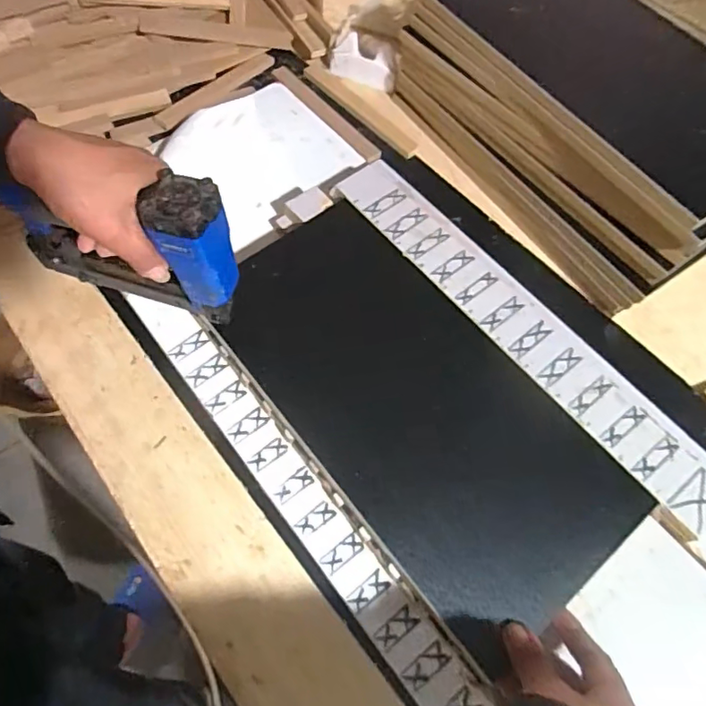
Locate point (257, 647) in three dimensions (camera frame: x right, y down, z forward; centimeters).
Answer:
(-7.5, 22.1, 41.7)

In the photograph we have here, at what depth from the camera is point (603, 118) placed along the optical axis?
587mm

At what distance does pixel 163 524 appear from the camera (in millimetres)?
435

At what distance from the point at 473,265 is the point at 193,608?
375mm

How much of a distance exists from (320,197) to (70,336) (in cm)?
27.7

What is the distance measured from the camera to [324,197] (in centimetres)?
51.9

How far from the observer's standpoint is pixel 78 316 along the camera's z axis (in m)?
0.50

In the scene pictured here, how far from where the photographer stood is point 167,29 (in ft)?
2.03

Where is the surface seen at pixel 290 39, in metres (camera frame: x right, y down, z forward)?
(-0.082, -0.399, 0.656)

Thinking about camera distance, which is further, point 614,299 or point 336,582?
point 614,299

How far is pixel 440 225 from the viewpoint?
0.53 metres

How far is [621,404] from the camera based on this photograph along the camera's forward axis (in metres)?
0.47

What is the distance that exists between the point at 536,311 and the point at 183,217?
32.6 centimetres

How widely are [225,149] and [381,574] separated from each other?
424mm

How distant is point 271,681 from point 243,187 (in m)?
0.44

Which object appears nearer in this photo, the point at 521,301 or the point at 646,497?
the point at 646,497

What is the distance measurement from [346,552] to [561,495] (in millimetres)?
166

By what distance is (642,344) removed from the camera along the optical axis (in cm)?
55.6

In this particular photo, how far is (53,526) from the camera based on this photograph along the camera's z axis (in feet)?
3.59

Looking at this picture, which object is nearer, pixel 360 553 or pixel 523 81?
pixel 360 553

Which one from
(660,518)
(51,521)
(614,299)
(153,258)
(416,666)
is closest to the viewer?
(153,258)

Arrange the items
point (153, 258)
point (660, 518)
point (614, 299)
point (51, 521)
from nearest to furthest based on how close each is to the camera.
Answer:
1. point (153, 258)
2. point (660, 518)
3. point (614, 299)
4. point (51, 521)

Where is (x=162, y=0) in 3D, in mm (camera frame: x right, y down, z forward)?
(-236, -436, 616)
